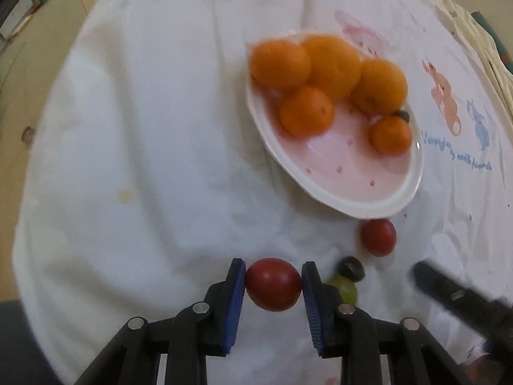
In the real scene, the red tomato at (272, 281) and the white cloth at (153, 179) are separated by 9.7 centimetres, point to point.
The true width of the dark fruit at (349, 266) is 1.8 centimetres.
